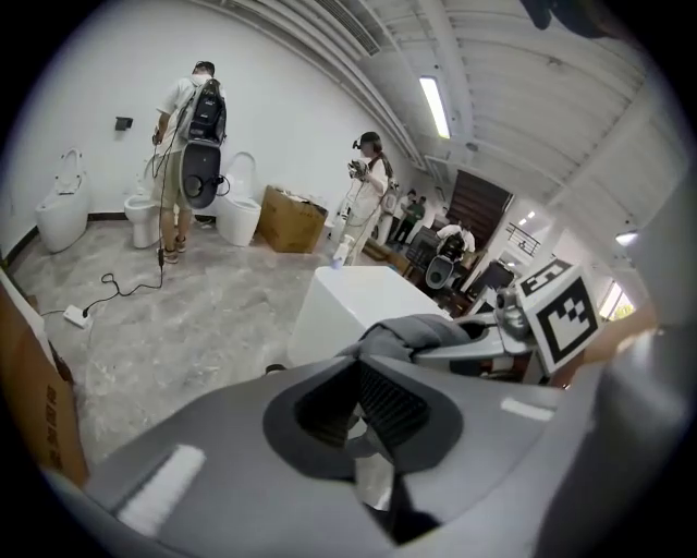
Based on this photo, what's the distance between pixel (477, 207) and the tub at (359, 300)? approx. 426.4 centimeters
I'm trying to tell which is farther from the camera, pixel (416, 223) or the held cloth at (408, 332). pixel (416, 223)
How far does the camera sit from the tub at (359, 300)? approx. 63.2 centimeters
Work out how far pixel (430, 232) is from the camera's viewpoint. approx. 304.4 centimeters
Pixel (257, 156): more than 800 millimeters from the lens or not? yes
